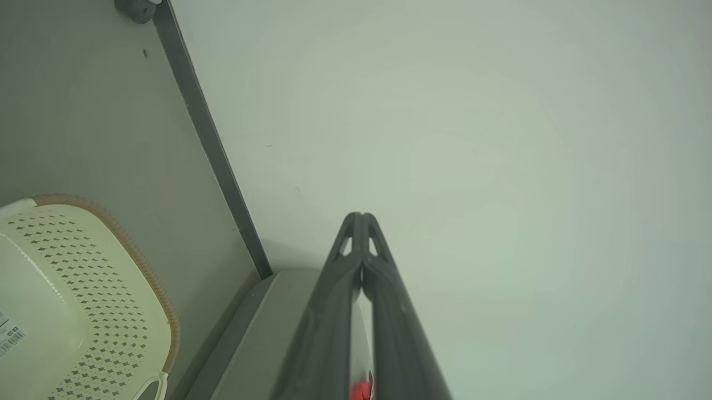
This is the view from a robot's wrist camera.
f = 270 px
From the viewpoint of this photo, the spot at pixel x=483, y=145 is 0.568 m away.
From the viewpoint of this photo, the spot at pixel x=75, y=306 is 0.362 m away.
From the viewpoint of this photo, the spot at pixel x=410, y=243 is 0.701 m away.
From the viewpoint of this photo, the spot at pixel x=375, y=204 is 0.665 m away.
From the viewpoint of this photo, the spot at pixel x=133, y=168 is 0.501 m away.
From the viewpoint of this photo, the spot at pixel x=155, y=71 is 0.548 m away.
